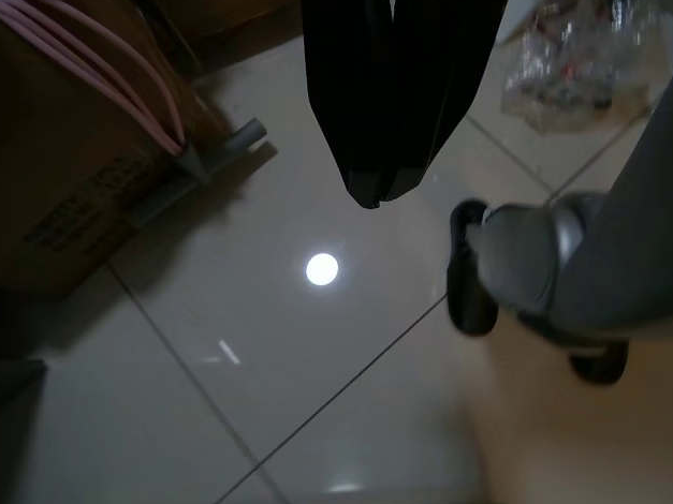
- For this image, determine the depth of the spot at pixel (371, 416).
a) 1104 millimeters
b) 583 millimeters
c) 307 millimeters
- b
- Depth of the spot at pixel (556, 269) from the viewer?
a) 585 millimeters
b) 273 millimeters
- b
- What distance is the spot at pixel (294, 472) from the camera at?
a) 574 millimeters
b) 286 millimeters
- a
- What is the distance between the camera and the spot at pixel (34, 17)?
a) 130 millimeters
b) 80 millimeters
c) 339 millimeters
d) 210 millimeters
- c
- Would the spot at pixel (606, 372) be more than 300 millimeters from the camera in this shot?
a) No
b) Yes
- b
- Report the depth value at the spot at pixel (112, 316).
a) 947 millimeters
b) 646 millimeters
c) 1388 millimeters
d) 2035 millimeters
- b
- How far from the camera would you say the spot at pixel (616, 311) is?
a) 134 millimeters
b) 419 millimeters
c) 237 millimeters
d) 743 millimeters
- c
